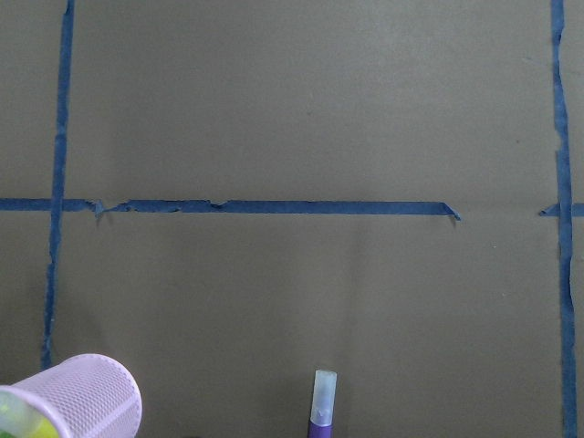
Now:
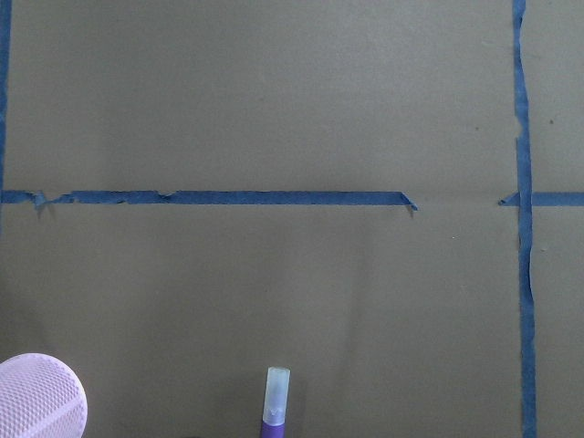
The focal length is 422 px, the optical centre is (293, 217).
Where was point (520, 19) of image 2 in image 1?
[559, 36]
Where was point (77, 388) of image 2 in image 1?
[133, 387]
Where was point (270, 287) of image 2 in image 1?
[317, 293]
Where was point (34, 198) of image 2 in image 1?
[93, 206]
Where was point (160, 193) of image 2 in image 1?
[212, 203]
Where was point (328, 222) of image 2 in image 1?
[372, 231]
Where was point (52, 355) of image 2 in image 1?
[109, 356]
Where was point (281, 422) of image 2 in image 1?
[329, 423]
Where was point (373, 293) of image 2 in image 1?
[417, 300]
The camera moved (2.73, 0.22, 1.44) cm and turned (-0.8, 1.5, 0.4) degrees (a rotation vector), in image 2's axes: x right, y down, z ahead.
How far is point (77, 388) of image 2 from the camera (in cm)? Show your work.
Same point in image 1: (133, 387)
Lens distortion: small
Without the rotation = (133, 387) rotated by (0.8, -1.5, -0.4) degrees = (122, 383)
Parallax in x = 122 - 77 = 45 px
Pixels from centre = 122 - 293 = -171 px
Depth = (focal length * move right - pixels from centre * move ahead) / parallax = (422 * 2.73 - (-171) * 1.44) / 45 = (1152.06 - (-246.24)) / 45 = 1398.3 / 45 = 31.1 cm
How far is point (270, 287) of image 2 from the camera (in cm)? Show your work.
Same point in image 1: (317, 293)
Lens distortion: small
Without the rotation = (317, 293) rotated by (0.8, -1.5, -0.4) degrees = (306, 287)
Parallax in x = 306 - 270 = 36 px
Pixels from centre = 306 - 293 = 13 px
Depth = (focal length * move right - pixels from centre * move ahead) / parallax = (422 * 2.73 - 13 * 1.44) / 36 = (1152.06 - 18.72) / 36 = 1133.34 / 36 = 31.5 cm
